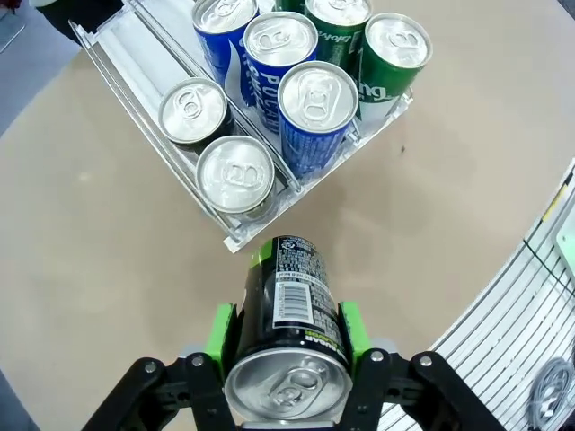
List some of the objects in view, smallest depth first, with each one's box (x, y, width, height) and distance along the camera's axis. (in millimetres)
1. blue soda can: [279, 61, 79, 117], 196 mm
2. blue soda can: [244, 12, 74, 121], 200 mm
3. green soda can: [356, 13, 76, 120], 201 mm
4. green soda can: [305, 0, 67, 73], 203 mm
5. blue soda can: [191, 0, 67, 106], 204 mm
6. white can rack: [72, 0, 340, 252], 345 mm
7. white slatted rack: [378, 162, 197, 269], 451 mm

